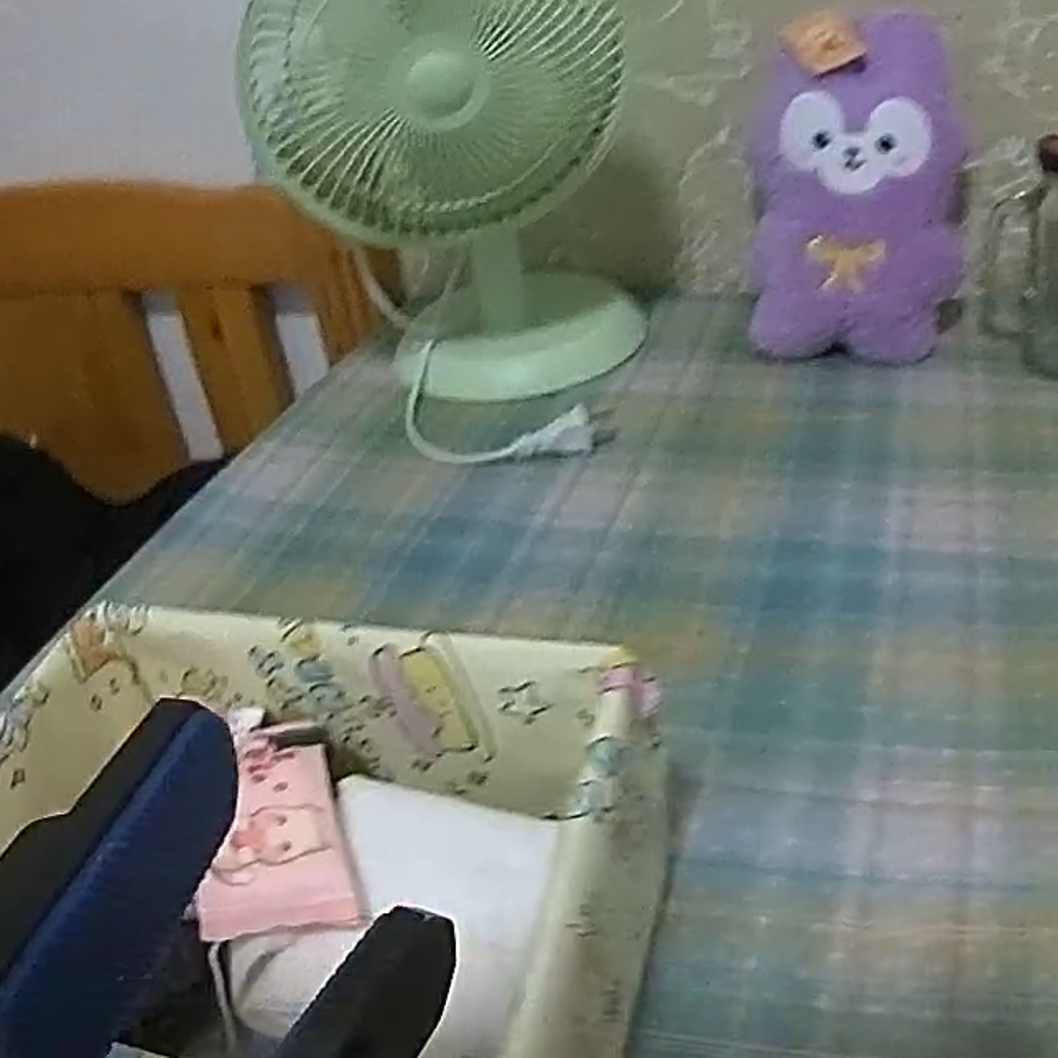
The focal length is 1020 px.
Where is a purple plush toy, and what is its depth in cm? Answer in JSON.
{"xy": [856, 155], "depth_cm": 59.1}
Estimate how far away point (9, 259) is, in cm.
88.8
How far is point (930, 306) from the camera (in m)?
0.62
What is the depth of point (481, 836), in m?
0.25
